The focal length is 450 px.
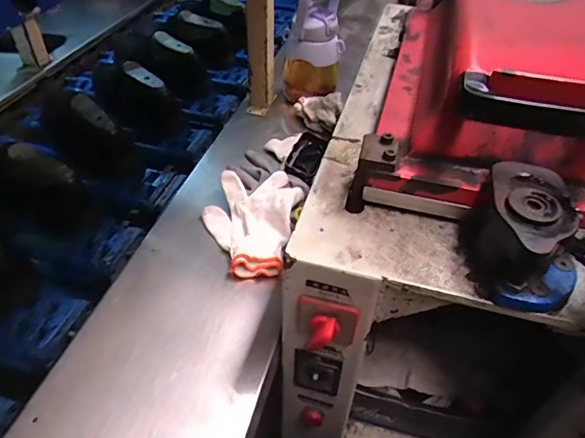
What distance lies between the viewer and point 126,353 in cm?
51.9

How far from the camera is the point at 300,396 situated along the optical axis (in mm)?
608

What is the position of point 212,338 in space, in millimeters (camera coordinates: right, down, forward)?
(-95, 142, 540)

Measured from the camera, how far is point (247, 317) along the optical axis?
0.558m

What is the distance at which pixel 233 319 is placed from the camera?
55.5 cm

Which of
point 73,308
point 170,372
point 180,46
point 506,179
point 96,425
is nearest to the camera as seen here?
point 506,179

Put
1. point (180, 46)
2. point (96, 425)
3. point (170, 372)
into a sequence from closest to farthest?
point (96, 425)
point (170, 372)
point (180, 46)

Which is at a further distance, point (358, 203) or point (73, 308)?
point (73, 308)

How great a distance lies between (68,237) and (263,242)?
303 millimetres

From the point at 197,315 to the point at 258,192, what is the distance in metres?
0.220

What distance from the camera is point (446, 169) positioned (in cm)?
45.2

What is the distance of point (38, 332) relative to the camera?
1.823 ft

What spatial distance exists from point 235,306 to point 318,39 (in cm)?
52.5

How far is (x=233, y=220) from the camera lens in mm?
665

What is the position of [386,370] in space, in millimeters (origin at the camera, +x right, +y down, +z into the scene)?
(153, 246, 737)

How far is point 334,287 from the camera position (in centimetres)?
43.3

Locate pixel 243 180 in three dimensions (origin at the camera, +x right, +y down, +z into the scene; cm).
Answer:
(-7.6, -6.1, 71.0)

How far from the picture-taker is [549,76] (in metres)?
0.407

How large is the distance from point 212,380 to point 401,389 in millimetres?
339

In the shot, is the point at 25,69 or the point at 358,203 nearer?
the point at 358,203

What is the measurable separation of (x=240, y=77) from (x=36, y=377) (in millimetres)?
764

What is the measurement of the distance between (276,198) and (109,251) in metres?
0.254

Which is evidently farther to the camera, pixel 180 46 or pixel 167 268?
pixel 180 46
